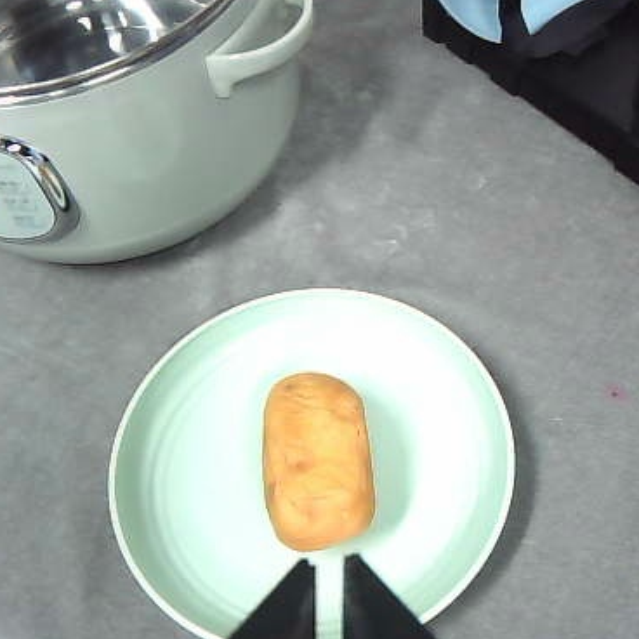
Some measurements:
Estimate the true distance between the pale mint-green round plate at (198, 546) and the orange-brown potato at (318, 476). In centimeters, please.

8.2 cm.

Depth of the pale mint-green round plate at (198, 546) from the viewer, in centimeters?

38.7 cm.

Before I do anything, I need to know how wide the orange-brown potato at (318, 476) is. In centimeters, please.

4.8 cm.

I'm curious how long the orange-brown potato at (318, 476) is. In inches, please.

3.2 in.

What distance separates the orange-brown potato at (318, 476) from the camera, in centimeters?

34.5 cm.

